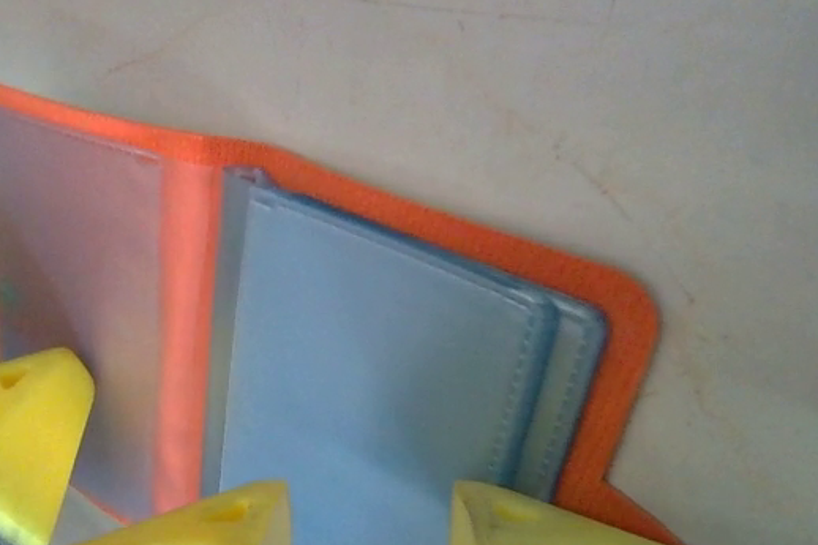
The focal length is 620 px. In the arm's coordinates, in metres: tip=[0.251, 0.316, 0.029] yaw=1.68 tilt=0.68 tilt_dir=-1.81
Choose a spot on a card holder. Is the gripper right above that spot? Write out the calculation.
Card holder: pixel (389, 359)
Spot straight below the gripper: (410, 480)
Error right in the image ~ -0.005 m
Error up in the image ~ 0.020 m
Image right, in the arm's axes = (cos(yaw), sin(yaw)) = (cos(1.68), sin(1.68)) = (-0.109, 0.994)
Image up, in the arm's axes = (-sin(yaw), cos(yaw)) = (-0.994, -0.109)
Move = error right * image right + error up * image up = -0.005 * (-0.109, 0.994) + 0.020 * (-0.994, -0.109) = (-0.019, -0.007) m
Target = tip + move = (0.251, 0.316) + (-0.019, -0.007) = (0.232, 0.309) m
Distance to move = sqrt((-0.019)**2 + (-0.007)**2) = 0.02025 m
Lined up (within 0.02 m)? 0.02025 >= 0.02, so no
